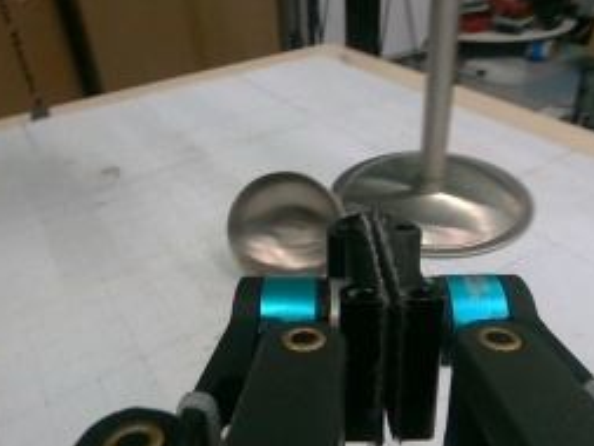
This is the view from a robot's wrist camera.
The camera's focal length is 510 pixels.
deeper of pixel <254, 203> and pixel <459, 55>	pixel <459, 55>
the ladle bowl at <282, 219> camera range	12 in
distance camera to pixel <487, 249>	13 in
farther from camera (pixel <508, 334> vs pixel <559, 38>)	pixel <559, 38>
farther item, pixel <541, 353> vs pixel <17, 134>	pixel <17, 134>
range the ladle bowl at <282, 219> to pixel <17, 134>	15 in
